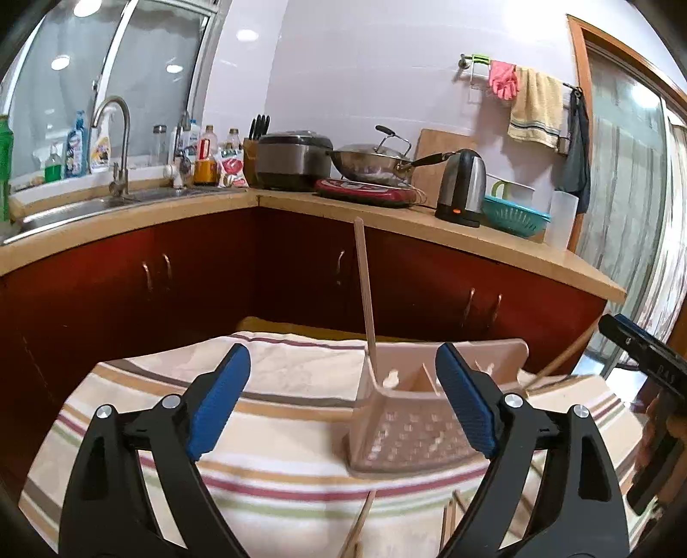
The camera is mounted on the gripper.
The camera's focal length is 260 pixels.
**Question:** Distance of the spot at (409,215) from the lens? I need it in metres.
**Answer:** 0.695

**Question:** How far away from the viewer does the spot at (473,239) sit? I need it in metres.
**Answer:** 0.558

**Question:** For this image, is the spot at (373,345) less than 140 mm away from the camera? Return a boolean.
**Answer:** False

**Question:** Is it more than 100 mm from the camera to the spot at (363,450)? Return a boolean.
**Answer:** True

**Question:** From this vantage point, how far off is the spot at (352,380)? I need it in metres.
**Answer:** 0.384

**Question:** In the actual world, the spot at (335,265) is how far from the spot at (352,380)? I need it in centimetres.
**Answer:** 41.7

